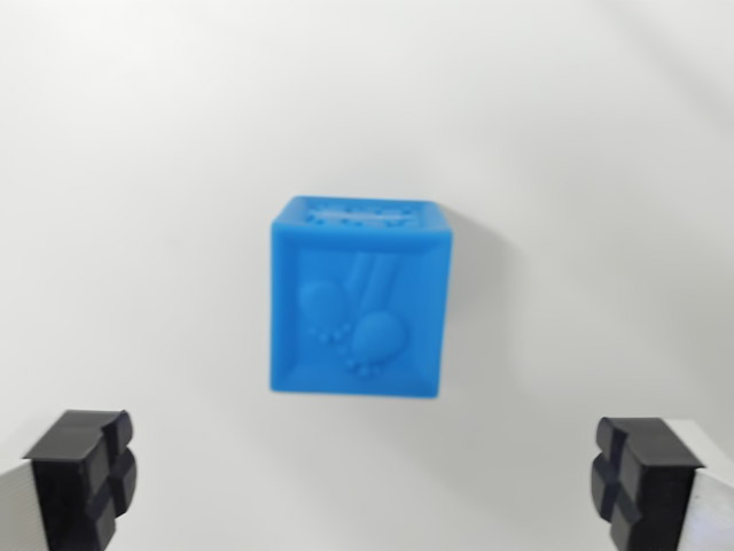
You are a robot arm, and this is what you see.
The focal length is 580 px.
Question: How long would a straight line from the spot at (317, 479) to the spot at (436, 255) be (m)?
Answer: 0.127 meters.

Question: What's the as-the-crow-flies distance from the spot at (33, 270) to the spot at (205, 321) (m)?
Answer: 0.066 meters.

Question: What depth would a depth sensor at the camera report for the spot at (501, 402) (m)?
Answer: 0.240 meters.

